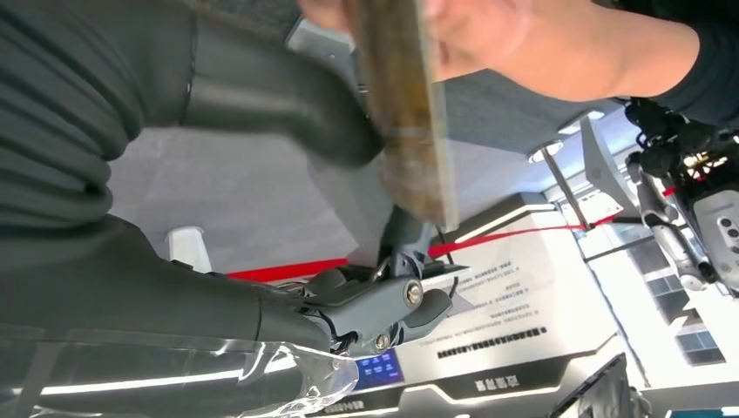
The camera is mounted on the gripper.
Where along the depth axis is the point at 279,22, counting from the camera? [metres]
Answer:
1.18 meters
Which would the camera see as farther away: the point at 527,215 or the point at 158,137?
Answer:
The point at 527,215
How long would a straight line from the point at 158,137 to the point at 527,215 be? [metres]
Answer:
2.97 meters
